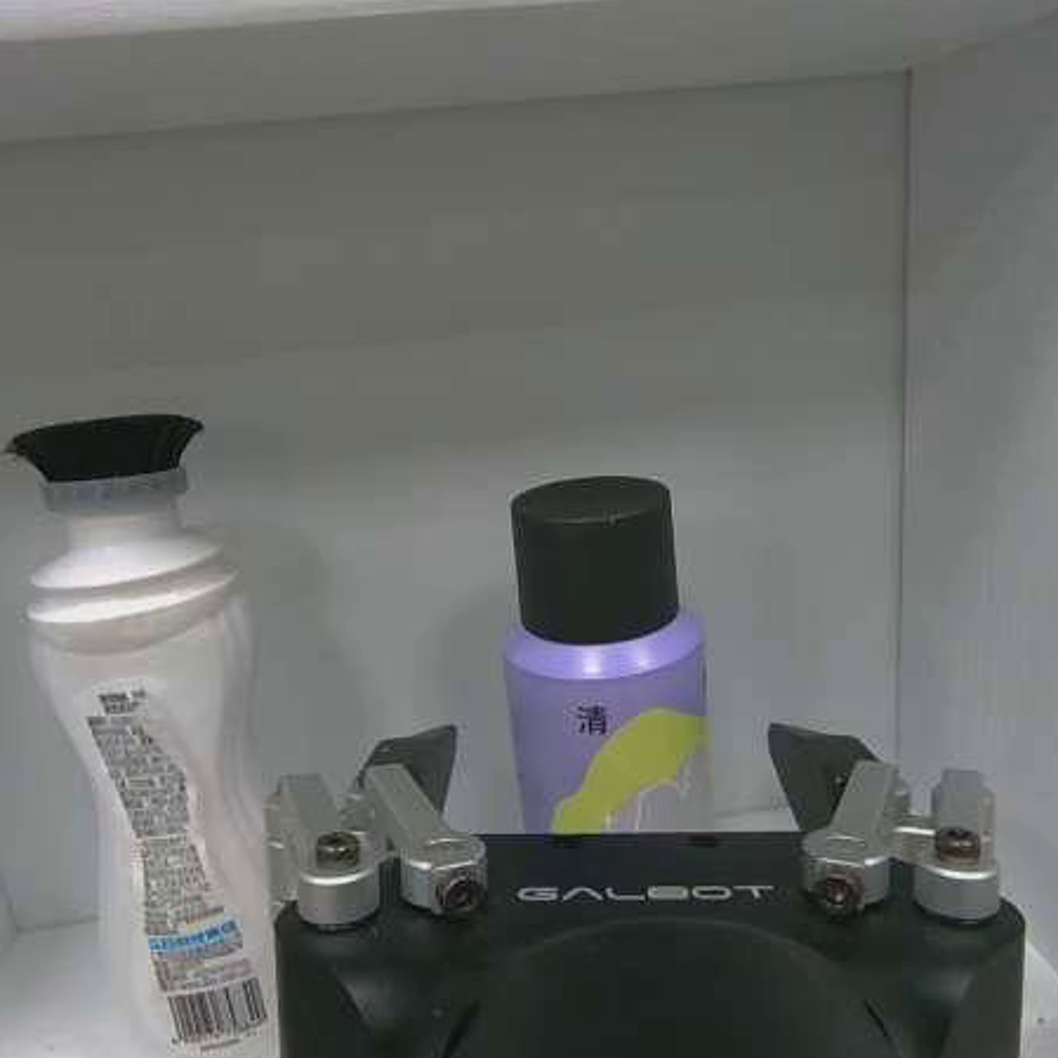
**i wonder if the black cap at pixel (597, 576) is wider than 20 millimetres
Return a boolean.**
true

**How far is the small purple bottle at pixel (602, 656) located from the black cap at pixel (597, 576) in mm?**
16

**I want to know how far the black cap at pixel (597, 576) is from the camera. Measure in mm.**
184

